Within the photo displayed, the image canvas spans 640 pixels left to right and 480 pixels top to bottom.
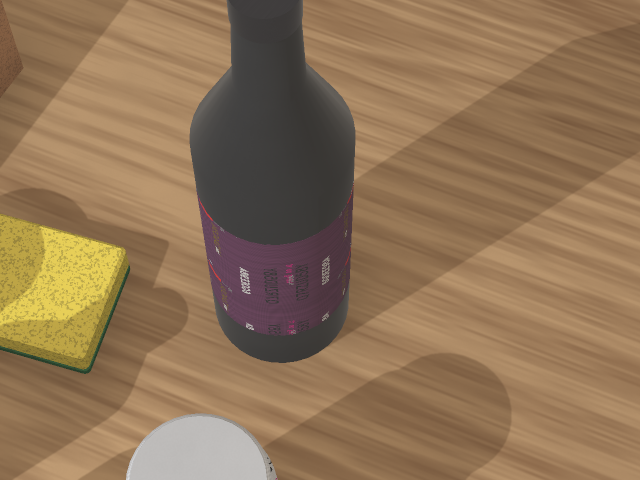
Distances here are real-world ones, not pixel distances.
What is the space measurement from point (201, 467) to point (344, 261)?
144 mm

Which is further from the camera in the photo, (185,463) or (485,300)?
(485,300)

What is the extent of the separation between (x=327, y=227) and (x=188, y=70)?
25.0cm

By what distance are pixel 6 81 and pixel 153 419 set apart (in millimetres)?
235

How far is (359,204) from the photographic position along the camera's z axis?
88.3cm

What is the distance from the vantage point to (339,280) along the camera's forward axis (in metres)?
0.78

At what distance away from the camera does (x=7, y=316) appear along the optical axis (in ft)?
2.70

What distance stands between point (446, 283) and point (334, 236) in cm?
15.2

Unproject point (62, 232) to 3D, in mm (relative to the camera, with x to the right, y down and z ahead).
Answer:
(-144, -4, 846)

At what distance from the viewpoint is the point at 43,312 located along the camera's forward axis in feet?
2.71

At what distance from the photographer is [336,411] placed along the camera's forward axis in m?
0.83

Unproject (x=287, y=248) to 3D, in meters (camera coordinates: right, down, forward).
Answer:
(-0.015, 0.004, 0.709)

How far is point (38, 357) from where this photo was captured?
83.5 centimetres

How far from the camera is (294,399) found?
32.66 inches

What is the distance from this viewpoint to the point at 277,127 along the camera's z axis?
2.109 feet

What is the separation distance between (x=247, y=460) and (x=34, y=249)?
22.4 centimetres

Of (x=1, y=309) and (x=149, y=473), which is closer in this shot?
(x=149, y=473)

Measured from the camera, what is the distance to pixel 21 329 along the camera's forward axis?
32.29 inches

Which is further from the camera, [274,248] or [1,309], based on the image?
[1,309]

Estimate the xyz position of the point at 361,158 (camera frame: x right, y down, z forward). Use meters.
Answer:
(0.025, -0.048, 0.896)
